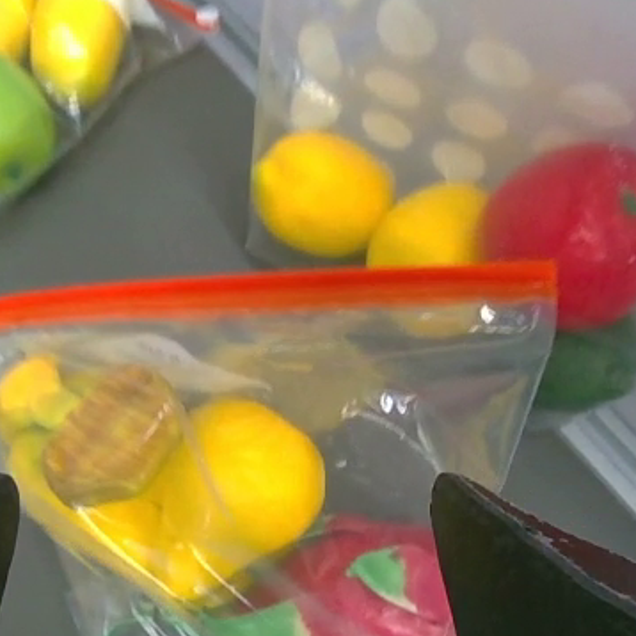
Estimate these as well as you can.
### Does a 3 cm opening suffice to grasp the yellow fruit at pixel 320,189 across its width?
No

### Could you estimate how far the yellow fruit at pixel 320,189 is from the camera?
37 cm

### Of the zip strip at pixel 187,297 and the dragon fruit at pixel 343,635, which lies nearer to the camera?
The zip strip

